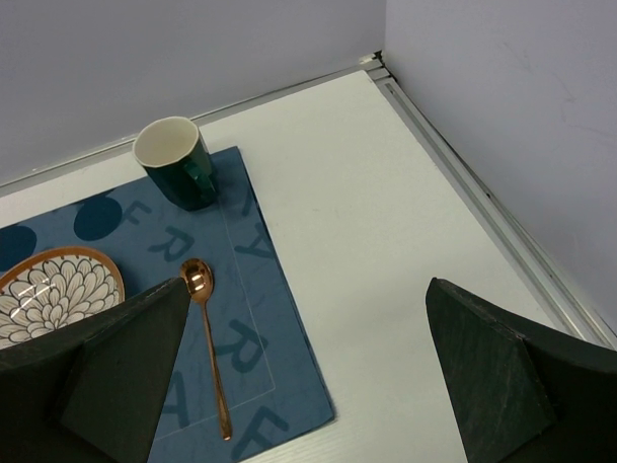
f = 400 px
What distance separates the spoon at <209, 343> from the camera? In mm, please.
447 millimetres
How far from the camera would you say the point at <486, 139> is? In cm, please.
52 centimetres
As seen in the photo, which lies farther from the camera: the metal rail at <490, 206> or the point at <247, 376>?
The metal rail at <490, 206>
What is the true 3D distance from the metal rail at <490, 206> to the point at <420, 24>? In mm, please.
277 millimetres
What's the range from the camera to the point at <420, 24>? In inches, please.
22 inches
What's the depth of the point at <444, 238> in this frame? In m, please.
0.48 metres
